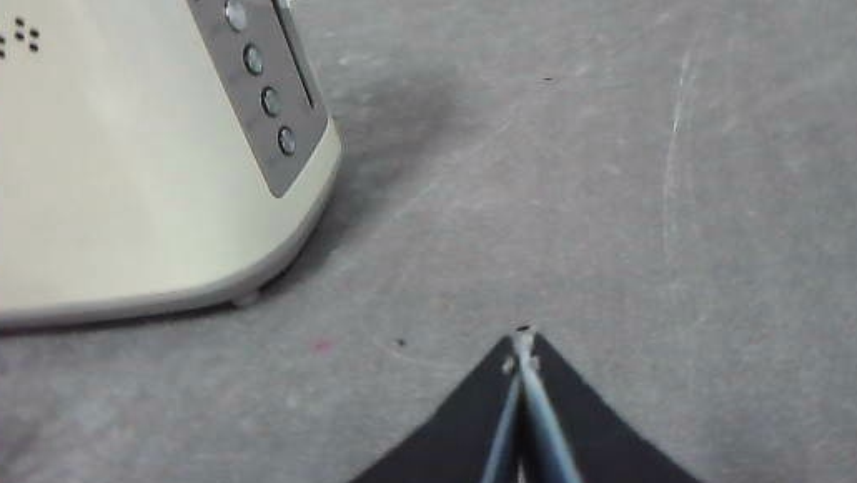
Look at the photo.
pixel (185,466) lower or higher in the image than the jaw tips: lower
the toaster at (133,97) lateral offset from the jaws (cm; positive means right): -14.9
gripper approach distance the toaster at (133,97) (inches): 7.1
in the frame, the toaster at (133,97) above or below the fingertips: above
